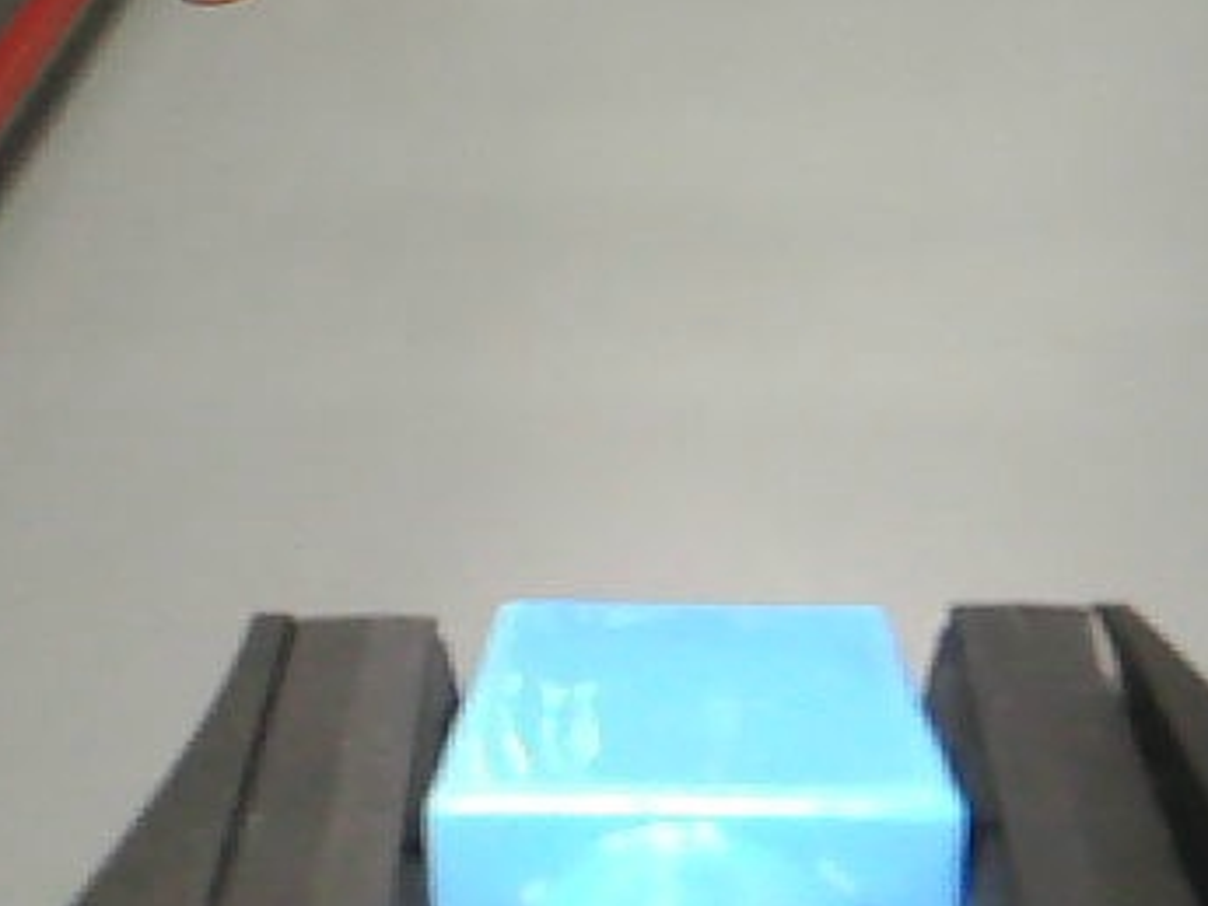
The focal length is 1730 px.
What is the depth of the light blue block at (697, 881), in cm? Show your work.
Real span ≈ 3.0 cm
Endpoints: (428, 878), (967, 885)
Span in the image = √((967 - 428)² + (885 - 878)²) = 539 px
Distance = focal length × real span / span in the image = 1730 × 3.0 / 539 = 9.6 cm
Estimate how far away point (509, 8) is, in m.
2.26
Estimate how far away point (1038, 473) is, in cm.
159.5
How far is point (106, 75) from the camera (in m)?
2.17
